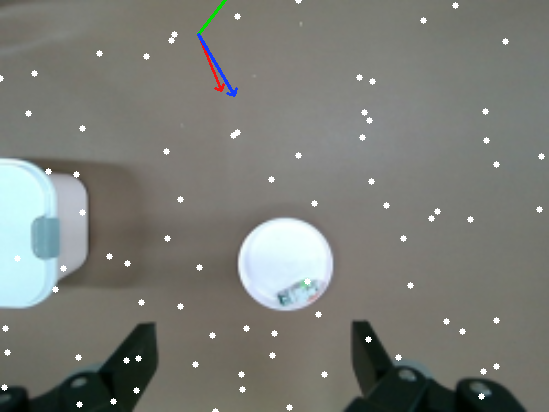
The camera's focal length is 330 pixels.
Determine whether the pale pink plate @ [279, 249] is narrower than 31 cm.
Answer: Yes.
